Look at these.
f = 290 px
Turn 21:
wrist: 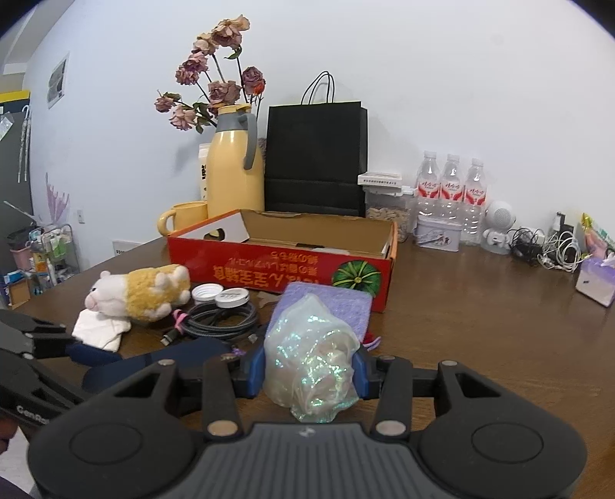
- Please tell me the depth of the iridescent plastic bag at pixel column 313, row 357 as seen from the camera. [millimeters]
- around 116 millimeters
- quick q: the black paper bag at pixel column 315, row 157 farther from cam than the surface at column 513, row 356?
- yes
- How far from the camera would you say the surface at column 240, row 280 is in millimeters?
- around 384 millimeters
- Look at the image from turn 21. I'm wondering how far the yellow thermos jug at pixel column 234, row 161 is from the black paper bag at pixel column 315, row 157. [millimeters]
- around 201 millimeters
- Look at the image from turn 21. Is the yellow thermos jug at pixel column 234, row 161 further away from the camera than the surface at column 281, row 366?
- yes
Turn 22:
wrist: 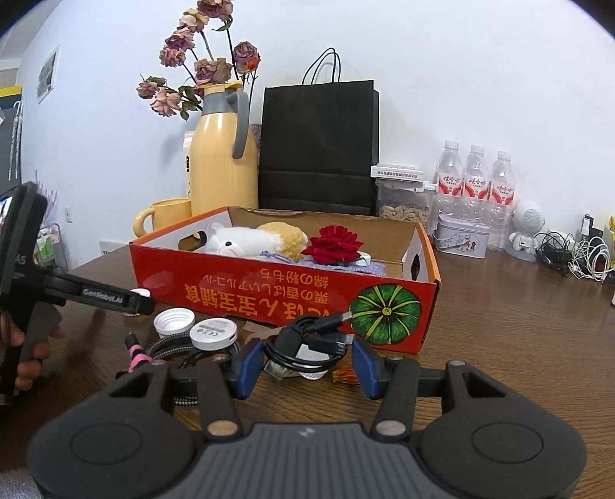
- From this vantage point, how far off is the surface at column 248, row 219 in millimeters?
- around 482 millimeters
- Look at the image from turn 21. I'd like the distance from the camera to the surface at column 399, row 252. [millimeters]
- around 567 millimeters
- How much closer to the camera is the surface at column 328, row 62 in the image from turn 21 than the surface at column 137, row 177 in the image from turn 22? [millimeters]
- 251 millimeters
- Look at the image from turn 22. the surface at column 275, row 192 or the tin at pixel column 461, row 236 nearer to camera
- the tin at pixel column 461, row 236
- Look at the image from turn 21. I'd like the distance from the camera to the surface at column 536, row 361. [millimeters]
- around 235 millimeters
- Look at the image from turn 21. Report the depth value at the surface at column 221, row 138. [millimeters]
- around 572 millimeters
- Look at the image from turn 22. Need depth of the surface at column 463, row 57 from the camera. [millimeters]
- around 440 millimeters
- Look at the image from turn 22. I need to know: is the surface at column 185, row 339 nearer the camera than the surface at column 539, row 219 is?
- yes
